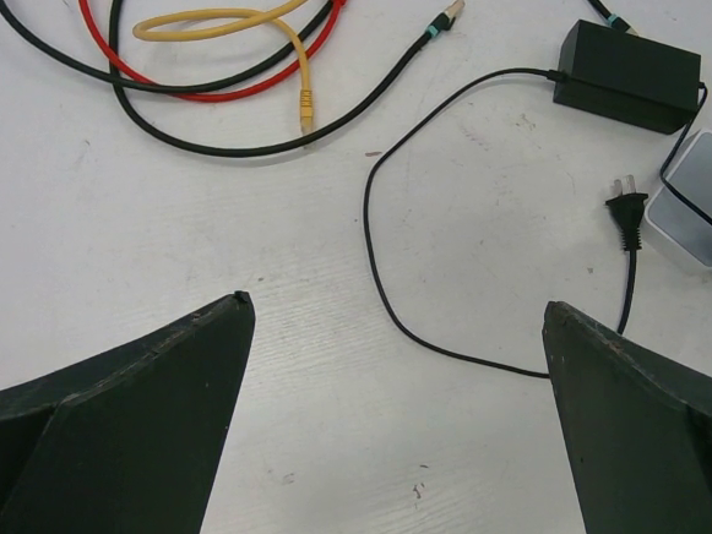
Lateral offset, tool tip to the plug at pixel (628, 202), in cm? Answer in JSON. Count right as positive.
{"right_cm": 16.3}

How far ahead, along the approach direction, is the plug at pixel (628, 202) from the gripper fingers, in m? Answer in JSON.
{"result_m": 0.197}

